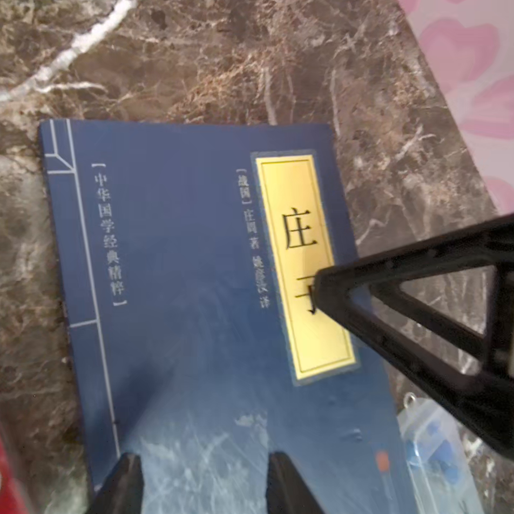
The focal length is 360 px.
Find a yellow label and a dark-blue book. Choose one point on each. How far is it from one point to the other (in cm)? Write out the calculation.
Yellow label: pixel (318, 339), depth ≈ 16.3 cm
Dark-blue book: pixel (202, 217), depth ≈ 14.9 cm
Difference in the image plane ≈ 7.2 cm
Depth difference = 16.3 − 14.9 = 1.4 cm
Total distance = √(difference in the image plane² + depth difference²) = √(7.2² + 1.4²) = 7.3 cm
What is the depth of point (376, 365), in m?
0.17
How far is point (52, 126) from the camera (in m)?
0.13
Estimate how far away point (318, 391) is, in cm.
16.0
